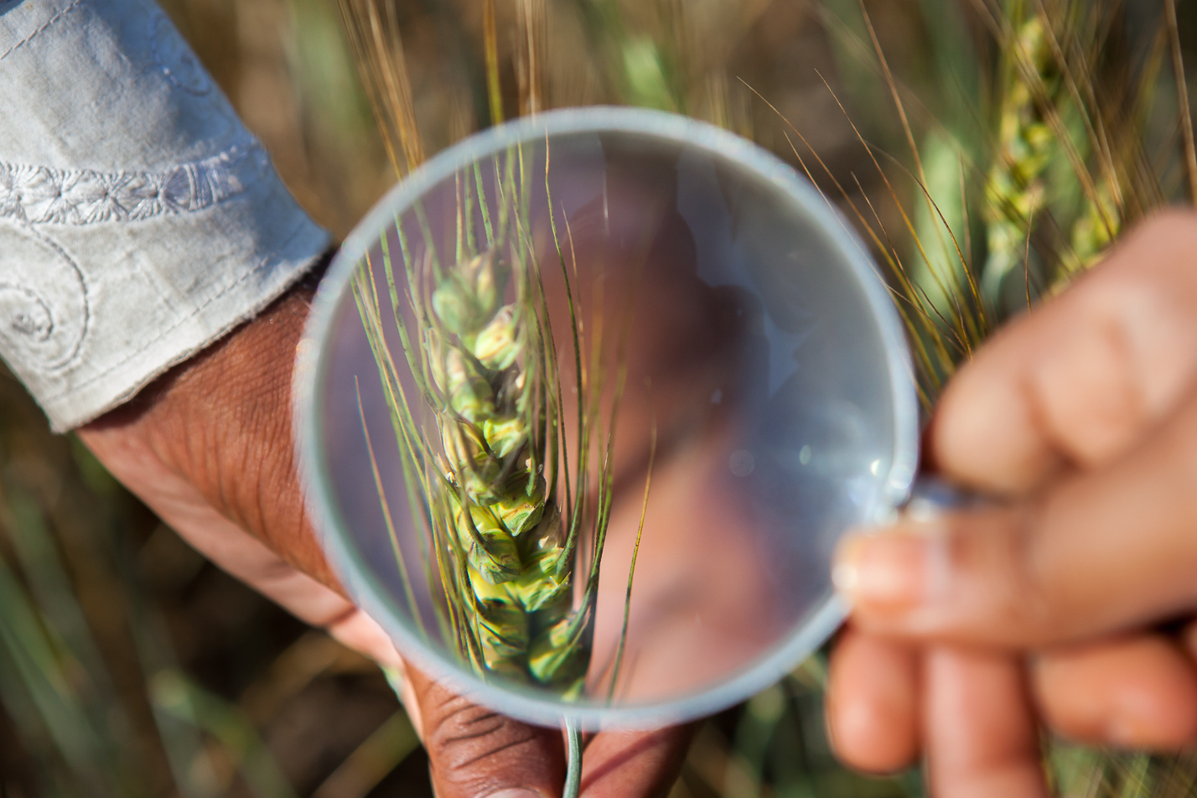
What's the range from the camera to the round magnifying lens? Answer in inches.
The z-distance from the camera to the round magnifying lens is 7.4 inches.
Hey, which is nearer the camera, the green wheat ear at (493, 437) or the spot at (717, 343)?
Comparing the green wheat ear at (493, 437) with the spot at (717, 343), the nearer to the camera is the green wheat ear at (493, 437).
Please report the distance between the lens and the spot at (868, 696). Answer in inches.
In camera coordinates, the spot at (868, 696) has a depth of 7.3 inches.
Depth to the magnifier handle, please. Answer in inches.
The distance from the camera to the magnifier handle is 7.2 inches.
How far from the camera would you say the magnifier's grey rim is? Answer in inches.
Relative to the camera, the magnifier's grey rim sits at a depth of 6.8 inches.
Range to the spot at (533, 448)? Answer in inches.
The spot at (533, 448) appears at a camera distance of 6.7 inches.
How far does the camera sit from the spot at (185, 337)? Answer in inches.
The spot at (185, 337) sits 8.1 inches from the camera.
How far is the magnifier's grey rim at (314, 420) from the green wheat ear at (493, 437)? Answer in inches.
The segment joining the magnifier's grey rim at (314, 420) and the green wheat ear at (493, 437) has a length of 1.0 inches.
